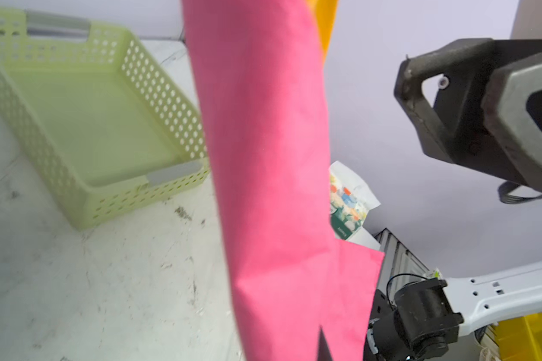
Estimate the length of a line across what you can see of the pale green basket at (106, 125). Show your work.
Physical size ≈ 22.8 cm
Opposite edges: (16, 135), (147, 52)
Size in pixels = √((147 − 16)² + (135 − 52)²) = 155 px
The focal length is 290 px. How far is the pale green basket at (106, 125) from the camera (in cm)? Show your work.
Distance from the camera = focal length × physical size ÷ size in pixels = 290 × 22.8 ÷ 155 = 42.7 cm
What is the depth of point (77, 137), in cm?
40.6
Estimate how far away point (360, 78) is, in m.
0.66
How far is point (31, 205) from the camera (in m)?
0.33
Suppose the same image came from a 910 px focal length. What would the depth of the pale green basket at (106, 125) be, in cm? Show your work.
Distance from the camera = focal length × physical size ÷ size in pixels = 910 × 22.8 ÷ 155 = 133.9 cm
